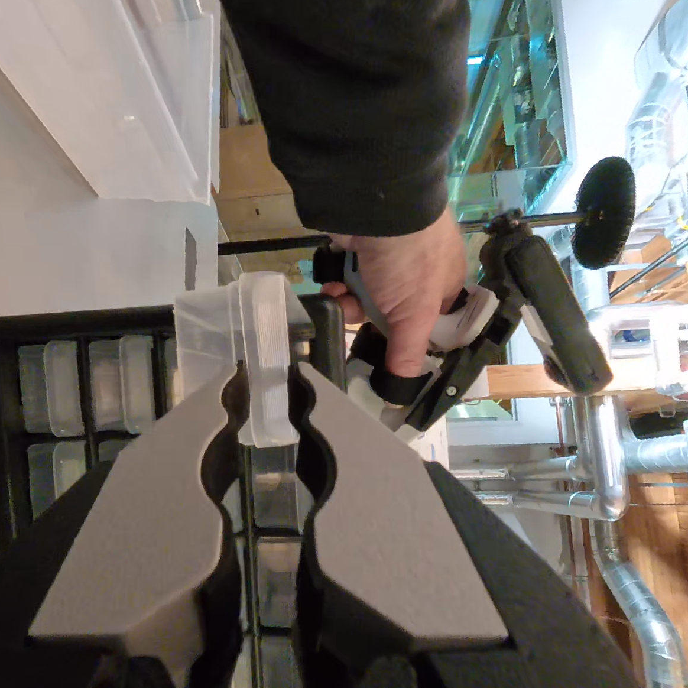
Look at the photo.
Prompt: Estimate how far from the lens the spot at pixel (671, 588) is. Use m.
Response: Roughly 3.866 metres

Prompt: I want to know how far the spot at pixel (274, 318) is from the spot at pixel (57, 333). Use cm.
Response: Roughly 17.9 centimetres

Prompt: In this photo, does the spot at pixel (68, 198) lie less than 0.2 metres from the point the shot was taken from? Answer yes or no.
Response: No

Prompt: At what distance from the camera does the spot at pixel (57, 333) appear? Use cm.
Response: Roughly 25.2 centimetres

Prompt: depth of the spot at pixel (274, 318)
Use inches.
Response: Roughly 5.6 inches

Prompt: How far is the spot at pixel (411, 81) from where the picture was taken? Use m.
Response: Roughly 0.213 metres

